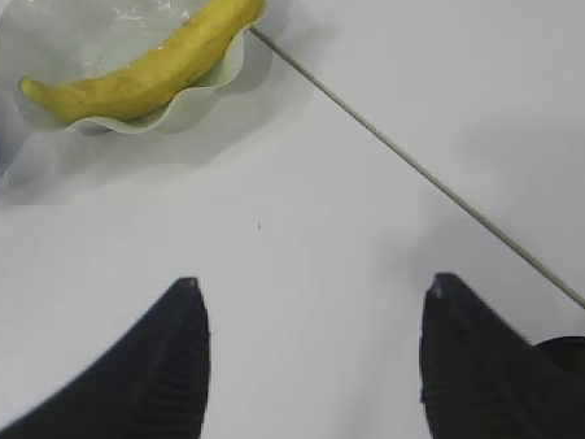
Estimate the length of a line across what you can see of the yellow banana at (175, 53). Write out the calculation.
Actual size ~ 16.8 cm
Edges: (50, 111), (255, 18)
Size in pixels = sqrt((255 - 50)**2 + (111 - 18)**2) = 225 px
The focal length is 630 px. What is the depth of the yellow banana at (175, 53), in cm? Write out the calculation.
Distance from the camera = focal length * actual size / size in pixels = 630 * 16.8 / 225 = 47.0 cm
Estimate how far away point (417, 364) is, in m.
0.391
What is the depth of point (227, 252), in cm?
44.9
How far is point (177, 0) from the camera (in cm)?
58.3
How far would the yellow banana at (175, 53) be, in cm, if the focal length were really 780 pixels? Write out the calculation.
Distance from the camera = focal length * actual size / size in pixels = 780 * 16.8 / 225 = 58.2 cm
